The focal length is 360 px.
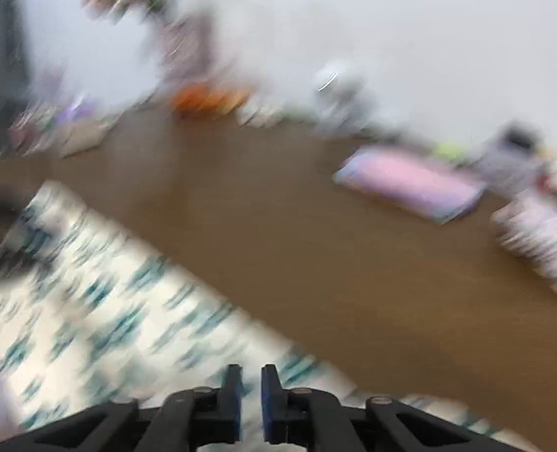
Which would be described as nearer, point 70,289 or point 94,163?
point 70,289

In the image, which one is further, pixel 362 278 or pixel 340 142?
pixel 340 142

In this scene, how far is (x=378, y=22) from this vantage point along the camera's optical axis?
605 millimetres

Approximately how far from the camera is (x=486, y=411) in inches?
7.18

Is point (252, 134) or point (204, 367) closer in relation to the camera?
point (204, 367)

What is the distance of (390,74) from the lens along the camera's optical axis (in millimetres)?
640

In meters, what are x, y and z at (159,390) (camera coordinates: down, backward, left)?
(0.093, -0.190, 0.069)

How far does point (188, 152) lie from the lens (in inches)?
19.35

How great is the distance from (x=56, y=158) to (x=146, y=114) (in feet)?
0.732

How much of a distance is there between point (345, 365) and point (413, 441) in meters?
0.159

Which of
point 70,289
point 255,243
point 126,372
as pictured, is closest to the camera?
point 126,372

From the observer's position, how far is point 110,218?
13.82 inches

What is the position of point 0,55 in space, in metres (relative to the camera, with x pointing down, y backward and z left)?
(-1.530, -2.131, 2.161)

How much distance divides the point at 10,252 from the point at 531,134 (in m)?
0.706

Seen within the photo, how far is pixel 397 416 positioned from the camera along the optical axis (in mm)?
78

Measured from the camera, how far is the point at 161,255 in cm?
30.2

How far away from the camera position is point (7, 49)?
7.061 ft

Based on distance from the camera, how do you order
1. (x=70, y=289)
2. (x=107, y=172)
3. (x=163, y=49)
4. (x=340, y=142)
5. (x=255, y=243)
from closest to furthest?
(x=70, y=289)
(x=255, y=243)
(x=107, y=172)
(x=340, y=142)
(x=163, y=49)

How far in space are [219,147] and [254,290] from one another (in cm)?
29.1

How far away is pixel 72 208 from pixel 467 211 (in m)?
0.444

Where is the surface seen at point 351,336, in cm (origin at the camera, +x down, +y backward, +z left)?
(7.2, -23.4, -4.9)

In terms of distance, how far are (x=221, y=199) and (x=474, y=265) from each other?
0.257 meters

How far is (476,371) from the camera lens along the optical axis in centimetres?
20.9
